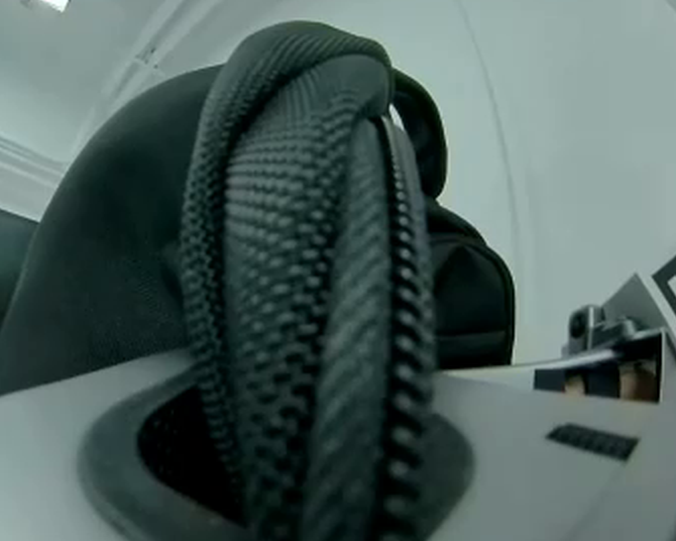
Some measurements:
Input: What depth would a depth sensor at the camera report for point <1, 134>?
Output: Roughly 1.32 m from the viewpoint.
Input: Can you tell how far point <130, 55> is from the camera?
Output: Looks like 1.45 m.
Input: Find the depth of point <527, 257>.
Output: 0.55 m, roughly.
